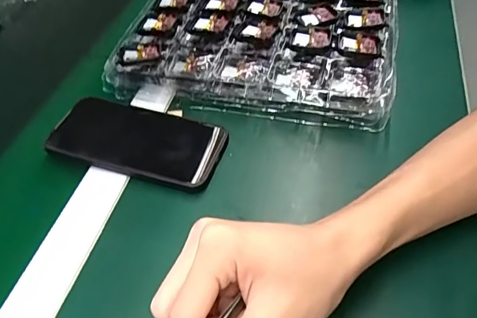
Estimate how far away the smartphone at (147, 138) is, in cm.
40.3
